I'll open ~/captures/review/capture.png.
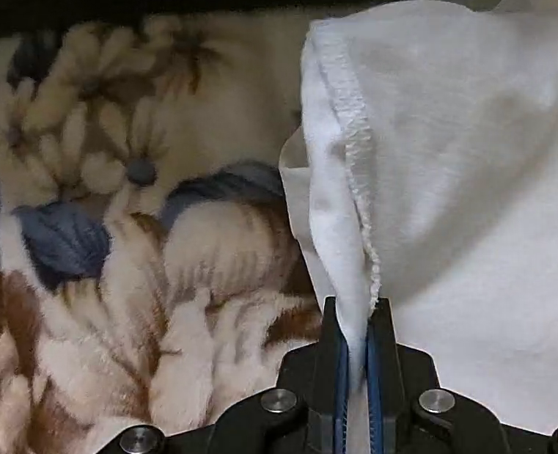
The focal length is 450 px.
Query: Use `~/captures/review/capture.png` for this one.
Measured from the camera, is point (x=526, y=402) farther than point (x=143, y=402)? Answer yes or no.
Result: No
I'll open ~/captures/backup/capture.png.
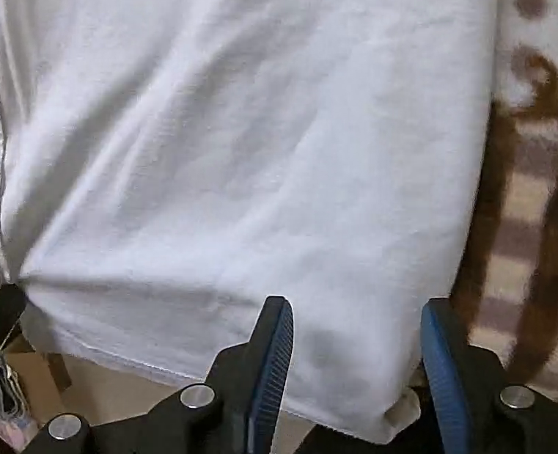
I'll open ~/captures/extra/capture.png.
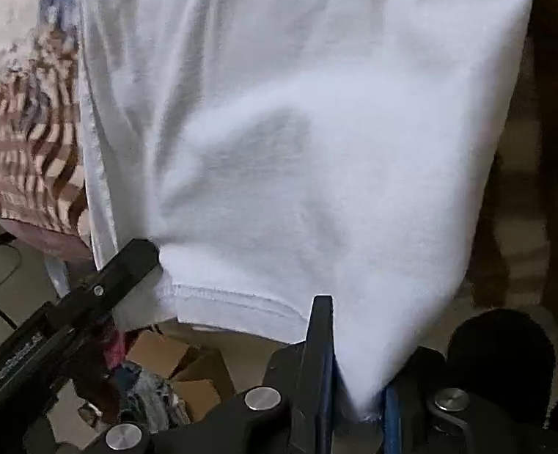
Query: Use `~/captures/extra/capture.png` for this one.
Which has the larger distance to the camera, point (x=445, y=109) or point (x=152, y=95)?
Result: Point (x=152, y=95)
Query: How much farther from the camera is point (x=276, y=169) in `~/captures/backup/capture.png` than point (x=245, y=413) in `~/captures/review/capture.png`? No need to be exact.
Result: 99 mm
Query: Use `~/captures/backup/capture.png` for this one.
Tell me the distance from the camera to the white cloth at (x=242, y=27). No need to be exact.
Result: 158 mm
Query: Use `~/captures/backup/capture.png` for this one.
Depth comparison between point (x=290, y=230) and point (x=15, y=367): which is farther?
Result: Point (x=15, y=367)
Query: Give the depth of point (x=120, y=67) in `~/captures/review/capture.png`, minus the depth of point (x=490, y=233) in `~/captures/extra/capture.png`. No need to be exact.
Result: 56 mm
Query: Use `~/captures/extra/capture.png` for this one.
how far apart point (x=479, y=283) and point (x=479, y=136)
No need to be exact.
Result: 84 mm
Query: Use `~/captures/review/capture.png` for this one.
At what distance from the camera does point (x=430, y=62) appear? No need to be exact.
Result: 122 mm
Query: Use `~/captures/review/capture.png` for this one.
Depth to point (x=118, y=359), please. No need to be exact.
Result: 193 mm
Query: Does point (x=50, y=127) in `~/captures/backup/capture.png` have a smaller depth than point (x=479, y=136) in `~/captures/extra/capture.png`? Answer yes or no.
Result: No
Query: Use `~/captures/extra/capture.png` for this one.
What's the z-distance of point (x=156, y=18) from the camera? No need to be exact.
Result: 204 mm
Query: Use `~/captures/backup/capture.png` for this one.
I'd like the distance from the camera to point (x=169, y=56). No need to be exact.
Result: 175 mm
